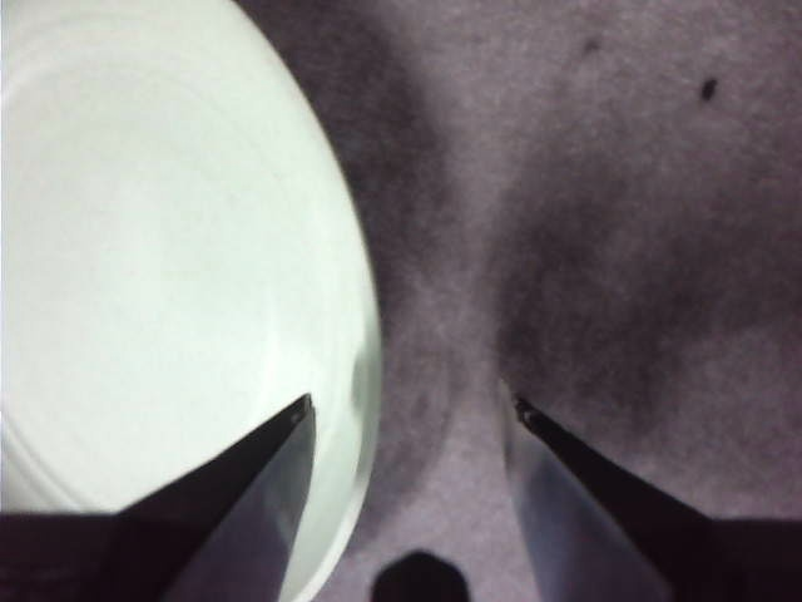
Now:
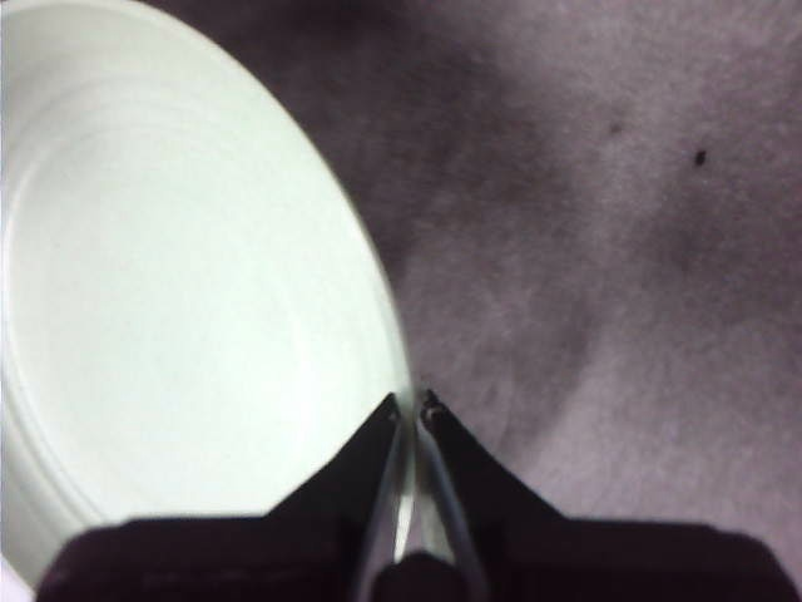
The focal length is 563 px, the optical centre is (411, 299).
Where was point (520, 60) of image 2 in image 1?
out of view
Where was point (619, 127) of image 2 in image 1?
[596, 43]
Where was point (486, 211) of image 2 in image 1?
[415, 162]
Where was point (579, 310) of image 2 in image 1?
[534, 300]
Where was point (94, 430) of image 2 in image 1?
out of view
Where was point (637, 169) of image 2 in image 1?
[619, 106]
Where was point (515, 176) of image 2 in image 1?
[453, 113]
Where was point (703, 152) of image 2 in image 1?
[713, 81]
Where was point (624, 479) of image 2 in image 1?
hidden
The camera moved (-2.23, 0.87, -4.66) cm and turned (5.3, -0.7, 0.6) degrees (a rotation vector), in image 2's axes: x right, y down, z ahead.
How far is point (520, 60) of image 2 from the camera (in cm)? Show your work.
Match in image 1: out of view, so can't triangulate
Depth ≈ 17.7 cm
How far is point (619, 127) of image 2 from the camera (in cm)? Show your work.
Match in image 1: (596, 43)
Lens distortion: small
Without the rotation = (596, 43) rotated by (-5.3, 0.7, -0.6) degrees = (594, 101)
Shift in y = 101 − 127 = -26 px
Pixels from centre = 101 − 299 = -198 px
Depth = (focal length × move down − pixels from centre × move ahead) ÷ shift = (563 × 0.87 − (-198) × (-4.66)) ÷ (-26) = (489.81 − 922.68) ÷ (-26) = -432.87 ÷ (-26) = 16.6 cm
